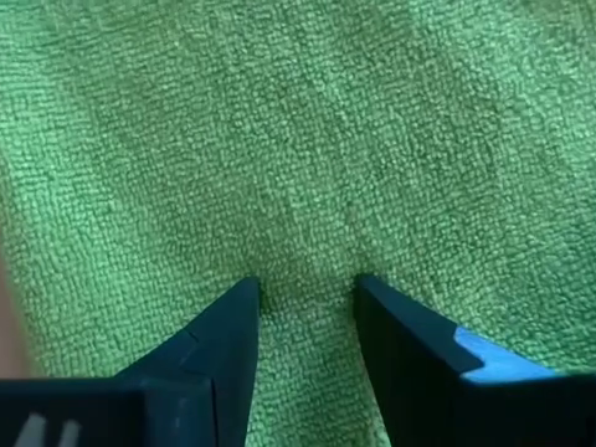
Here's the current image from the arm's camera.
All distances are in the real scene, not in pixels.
How far apart, point to point, are point (x=328, y=198) and point (x=139, y=144)? 54 mm
Tell me how far it is between point (x=247, y=278) and point (x=247, y=159). 32 mm
distance camera point (x=247, y=278) 103 mm
